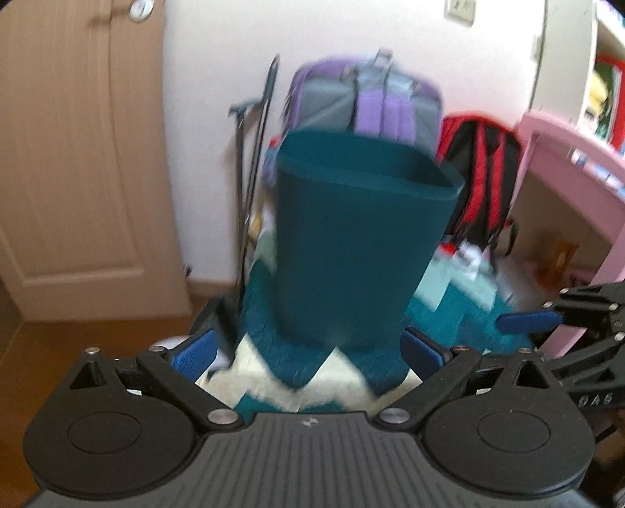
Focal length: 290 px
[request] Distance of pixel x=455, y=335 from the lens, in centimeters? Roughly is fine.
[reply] The camera is 49 centimeters from pixel x=455, y=335.
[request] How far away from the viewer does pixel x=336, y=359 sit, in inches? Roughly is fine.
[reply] It's about 17 inches away.
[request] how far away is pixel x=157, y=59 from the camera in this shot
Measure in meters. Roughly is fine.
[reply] 0.46 meters or so.
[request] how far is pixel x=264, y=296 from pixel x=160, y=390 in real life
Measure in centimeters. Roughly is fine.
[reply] roughly 46 centimeters
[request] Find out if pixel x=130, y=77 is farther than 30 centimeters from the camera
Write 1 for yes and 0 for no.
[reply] 1
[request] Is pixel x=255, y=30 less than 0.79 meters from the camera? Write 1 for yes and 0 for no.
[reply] 1
